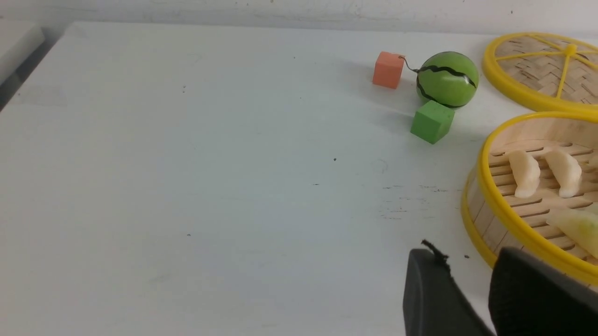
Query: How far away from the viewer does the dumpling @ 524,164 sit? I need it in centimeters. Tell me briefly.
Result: The dumpling @ 524,164 sits 42.4 centimeters from the camera.
